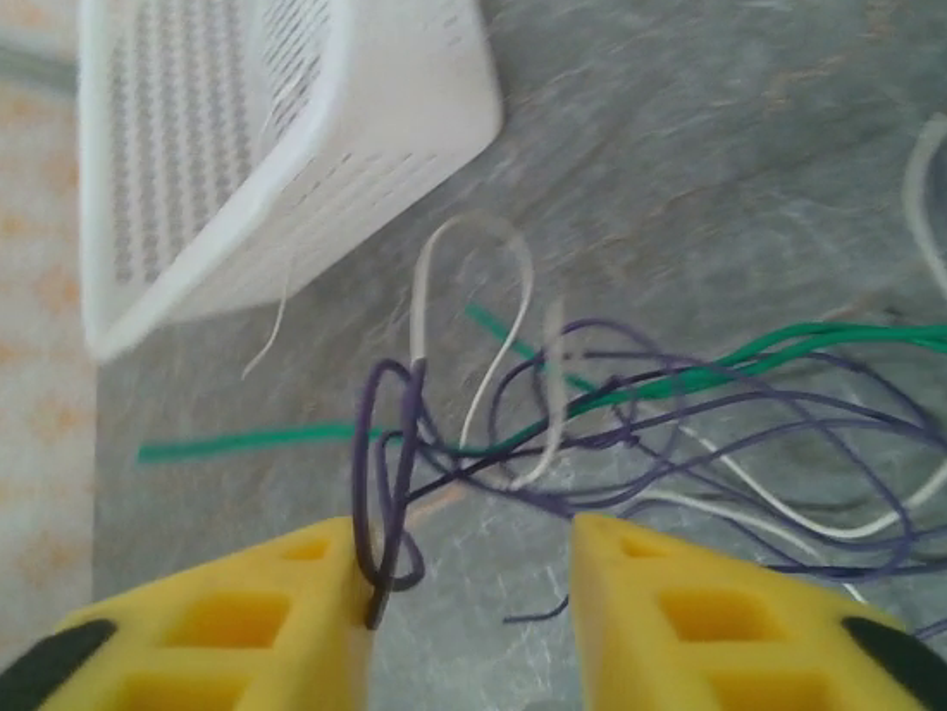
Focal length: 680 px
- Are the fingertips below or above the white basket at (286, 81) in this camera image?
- below
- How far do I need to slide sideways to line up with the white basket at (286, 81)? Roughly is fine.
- left: 5 inches
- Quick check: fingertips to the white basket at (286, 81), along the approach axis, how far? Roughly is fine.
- roughly 14 inches
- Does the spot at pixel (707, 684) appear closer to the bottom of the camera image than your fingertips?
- yes
